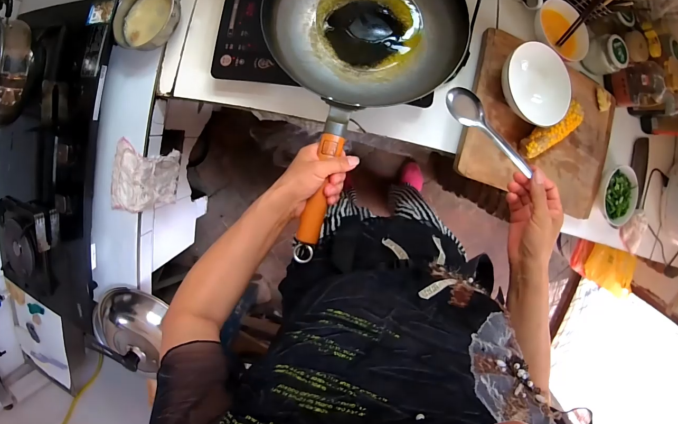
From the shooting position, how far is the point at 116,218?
0.633m

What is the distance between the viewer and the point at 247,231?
1.261ft

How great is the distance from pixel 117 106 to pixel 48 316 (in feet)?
2.708

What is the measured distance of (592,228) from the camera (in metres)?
0.635

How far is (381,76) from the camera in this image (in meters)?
0.503

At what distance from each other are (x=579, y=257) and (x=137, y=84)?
1.473m

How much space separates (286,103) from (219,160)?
0.858m

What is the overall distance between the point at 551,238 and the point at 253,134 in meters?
1.183

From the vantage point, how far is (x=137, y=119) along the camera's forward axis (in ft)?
1.887

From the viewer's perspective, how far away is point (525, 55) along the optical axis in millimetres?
467

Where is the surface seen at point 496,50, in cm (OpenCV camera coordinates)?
(31.6, -30.8, 52.5)

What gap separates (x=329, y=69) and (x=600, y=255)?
116.8 cm

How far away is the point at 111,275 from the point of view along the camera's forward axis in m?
0.680

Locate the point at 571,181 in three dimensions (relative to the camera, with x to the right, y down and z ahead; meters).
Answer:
(0.511, -0.059, 0.577)

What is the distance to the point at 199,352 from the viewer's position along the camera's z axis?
25.8cm

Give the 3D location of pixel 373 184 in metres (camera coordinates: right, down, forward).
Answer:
(0.146, -0.116, 1.372)

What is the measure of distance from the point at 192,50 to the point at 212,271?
466 mm

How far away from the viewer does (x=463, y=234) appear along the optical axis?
1385 mm
